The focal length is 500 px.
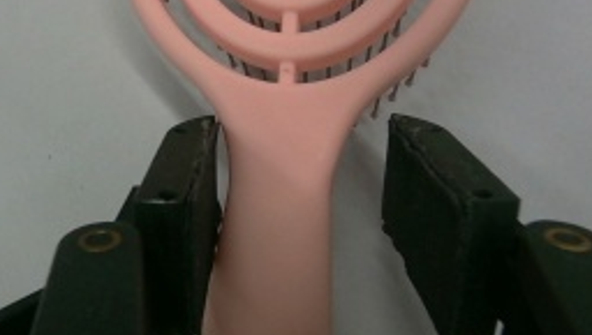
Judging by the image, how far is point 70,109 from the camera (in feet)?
0.391

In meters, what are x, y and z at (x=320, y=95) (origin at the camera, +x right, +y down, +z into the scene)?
(0.004, -0.012, 0.083)

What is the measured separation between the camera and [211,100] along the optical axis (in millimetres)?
84

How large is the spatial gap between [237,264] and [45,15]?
0.091 m

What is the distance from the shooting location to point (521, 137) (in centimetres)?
12.1

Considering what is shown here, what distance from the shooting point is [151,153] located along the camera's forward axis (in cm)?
11.8

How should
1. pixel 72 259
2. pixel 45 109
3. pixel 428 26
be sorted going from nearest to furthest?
pixel 72 259 → pixel 428 26 → pixel 45 109

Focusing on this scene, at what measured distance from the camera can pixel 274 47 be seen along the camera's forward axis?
0.270 feet

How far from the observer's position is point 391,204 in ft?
0.305

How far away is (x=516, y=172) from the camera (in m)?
0.120

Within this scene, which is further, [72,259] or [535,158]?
[535,158]

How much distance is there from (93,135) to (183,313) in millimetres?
65

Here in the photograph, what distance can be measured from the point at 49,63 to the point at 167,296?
0.267ft

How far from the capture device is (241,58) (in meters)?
0.085

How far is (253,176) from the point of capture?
0.080 metres

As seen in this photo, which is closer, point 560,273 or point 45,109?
point 560,273

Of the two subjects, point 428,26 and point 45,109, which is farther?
point 45,109

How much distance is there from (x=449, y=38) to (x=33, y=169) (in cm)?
10.7

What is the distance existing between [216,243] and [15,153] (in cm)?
6.7

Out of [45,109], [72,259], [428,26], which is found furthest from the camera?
[45,109]

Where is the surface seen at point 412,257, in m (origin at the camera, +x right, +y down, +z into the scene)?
(0.019, 0.015, 0.086)

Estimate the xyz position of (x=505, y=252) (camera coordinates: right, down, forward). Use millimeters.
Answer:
(28, 11, 71)

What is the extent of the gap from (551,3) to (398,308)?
85mm
